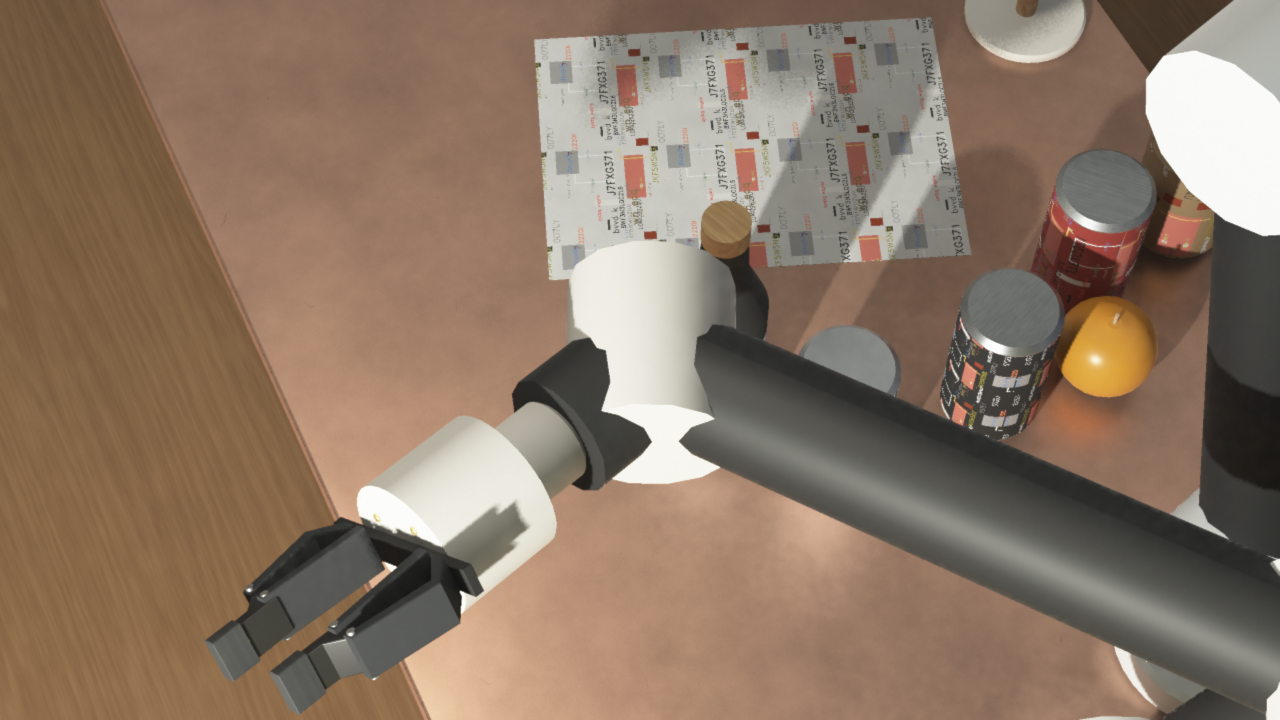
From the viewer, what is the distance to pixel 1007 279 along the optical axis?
1.484 meters

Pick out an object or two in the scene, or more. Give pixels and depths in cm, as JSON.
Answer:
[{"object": "can", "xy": [1095, 225], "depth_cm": 150.7}]

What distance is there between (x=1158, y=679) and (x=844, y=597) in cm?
20.4

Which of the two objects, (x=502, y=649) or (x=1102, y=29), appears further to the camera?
(x=1102, y=29)

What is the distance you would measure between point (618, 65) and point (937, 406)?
359 mm

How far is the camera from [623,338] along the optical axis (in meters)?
1.214

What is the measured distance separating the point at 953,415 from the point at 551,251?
0.305 meters

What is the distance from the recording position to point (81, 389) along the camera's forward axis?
7.893 feet

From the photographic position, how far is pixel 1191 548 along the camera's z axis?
1.119m

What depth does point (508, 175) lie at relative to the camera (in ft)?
5.477

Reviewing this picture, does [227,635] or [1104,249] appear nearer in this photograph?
[227,635]

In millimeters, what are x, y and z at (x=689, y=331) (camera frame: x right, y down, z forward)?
(26, -15, 1219)

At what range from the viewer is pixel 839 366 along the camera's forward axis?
1452 mm

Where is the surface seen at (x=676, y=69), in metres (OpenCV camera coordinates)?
(0.027, -0.214, 1.716)

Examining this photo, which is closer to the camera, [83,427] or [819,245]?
[819,245]

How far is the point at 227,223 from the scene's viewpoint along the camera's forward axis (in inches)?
64.89

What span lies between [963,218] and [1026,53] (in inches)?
5.92

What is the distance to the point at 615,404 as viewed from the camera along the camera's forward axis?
3.925ft
